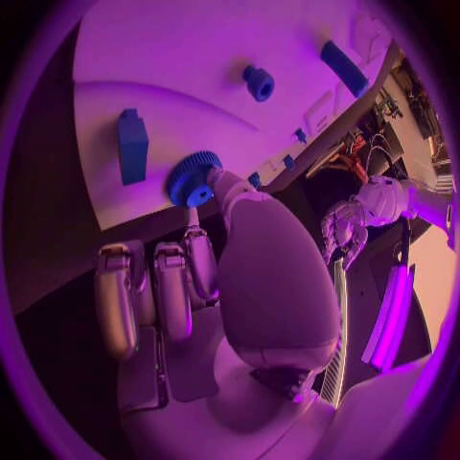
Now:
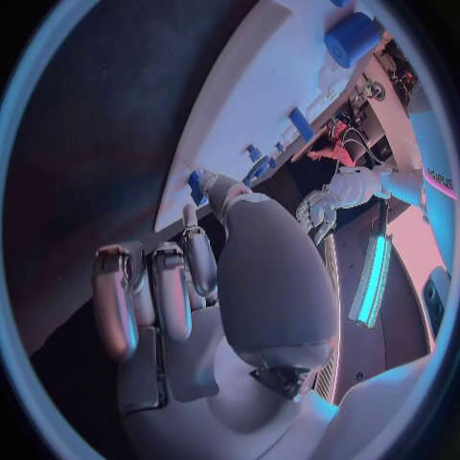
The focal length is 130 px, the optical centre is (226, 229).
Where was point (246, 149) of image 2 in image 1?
[246, 81]
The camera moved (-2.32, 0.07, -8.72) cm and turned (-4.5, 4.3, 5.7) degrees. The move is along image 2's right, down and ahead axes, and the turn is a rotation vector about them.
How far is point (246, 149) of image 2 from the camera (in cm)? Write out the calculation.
In image 1: (246, 81)
Lens distortion: too large to triangulate
Depth by eye ≈ 13.8 cm
